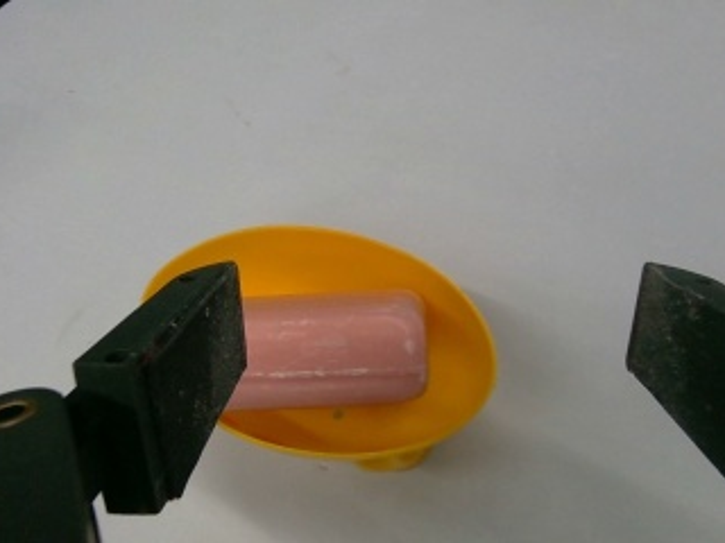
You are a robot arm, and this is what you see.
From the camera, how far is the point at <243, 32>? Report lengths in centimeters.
36.4 cm
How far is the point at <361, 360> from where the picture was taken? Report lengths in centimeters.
13.4 cm
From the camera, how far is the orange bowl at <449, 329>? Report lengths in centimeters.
16.1 cm
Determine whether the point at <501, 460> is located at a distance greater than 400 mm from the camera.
nope
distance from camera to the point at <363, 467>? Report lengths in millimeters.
188 mm
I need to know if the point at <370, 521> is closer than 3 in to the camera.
nope
